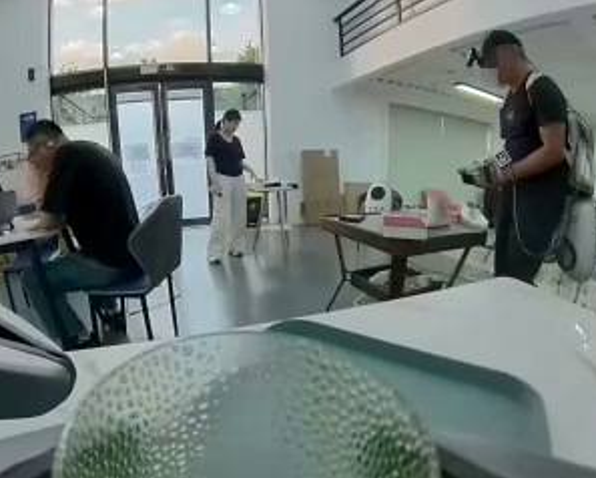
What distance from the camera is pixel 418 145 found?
6034 mm

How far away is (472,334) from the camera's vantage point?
1.038 ft

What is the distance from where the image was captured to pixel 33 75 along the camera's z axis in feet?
11.117

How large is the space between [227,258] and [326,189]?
2.549 meters

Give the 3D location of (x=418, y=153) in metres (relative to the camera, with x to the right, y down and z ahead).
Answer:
(2.427, -1.730, 6.065)

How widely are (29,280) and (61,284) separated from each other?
188 millimetres

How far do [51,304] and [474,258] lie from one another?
4.427 m

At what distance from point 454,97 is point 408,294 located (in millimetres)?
6392

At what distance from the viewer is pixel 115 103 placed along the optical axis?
4.206m

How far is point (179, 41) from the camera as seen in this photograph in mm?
4411

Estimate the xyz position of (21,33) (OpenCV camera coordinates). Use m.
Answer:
(-4.067, -3.430, 3.167)

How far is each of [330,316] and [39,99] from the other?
5.494m

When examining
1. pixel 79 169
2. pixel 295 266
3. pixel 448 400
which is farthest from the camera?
pixel 295 266

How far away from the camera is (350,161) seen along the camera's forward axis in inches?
218.73

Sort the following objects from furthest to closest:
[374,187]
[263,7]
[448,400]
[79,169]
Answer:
[263,7], [374,187], [79,169], [448,400]

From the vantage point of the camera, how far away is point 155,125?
14.869ft

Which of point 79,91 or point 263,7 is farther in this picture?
point 263,7

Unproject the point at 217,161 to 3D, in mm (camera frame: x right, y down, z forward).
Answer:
(-840, -844, 3176)

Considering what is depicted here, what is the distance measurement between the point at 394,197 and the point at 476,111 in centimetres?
468.7

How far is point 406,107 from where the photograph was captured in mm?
5807

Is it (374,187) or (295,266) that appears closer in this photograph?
(295,266)

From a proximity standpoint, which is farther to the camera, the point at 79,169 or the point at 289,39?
the point at 289,39

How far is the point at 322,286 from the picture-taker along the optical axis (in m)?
2.581
